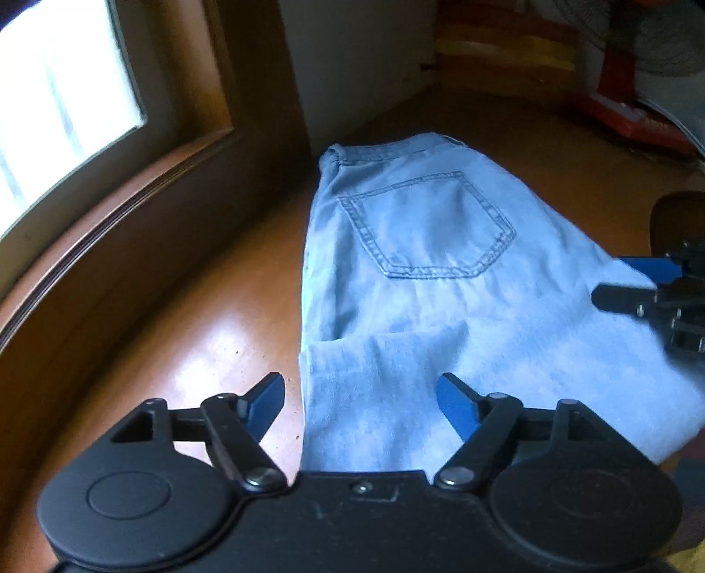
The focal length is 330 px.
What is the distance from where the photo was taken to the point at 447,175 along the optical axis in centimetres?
31.9

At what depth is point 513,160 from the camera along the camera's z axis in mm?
385

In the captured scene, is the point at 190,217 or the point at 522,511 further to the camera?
the point at 190,217

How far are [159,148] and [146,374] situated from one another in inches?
10.75

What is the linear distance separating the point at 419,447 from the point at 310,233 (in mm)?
199

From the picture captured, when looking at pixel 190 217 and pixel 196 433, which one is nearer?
pixel 196 433

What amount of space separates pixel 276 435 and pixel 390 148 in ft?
1.145

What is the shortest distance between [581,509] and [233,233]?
0.366 meters

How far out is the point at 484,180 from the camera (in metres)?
0.304

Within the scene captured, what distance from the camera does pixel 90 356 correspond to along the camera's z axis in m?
0.227

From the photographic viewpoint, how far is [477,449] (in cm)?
7.1

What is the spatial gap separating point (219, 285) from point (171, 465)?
243 millimetres

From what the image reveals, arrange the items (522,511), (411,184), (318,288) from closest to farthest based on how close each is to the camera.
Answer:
(522,511) → (318,288) → (411,184)

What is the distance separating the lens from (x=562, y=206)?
30.6 cm

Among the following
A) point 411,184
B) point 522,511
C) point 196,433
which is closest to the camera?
point 522,511

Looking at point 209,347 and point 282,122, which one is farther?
point 282,122

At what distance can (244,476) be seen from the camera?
62 mm

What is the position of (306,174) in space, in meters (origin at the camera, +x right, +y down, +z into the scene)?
(-0.069, -0.166, 0.407)

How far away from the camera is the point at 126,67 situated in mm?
230

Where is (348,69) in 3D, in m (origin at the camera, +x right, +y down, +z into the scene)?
(-0.017, -0.383, 0.445)

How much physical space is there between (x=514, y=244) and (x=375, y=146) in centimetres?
23.0

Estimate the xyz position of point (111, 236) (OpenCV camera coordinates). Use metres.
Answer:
(-0.218, -0.057, 0.224)

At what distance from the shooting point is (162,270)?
0.918ft
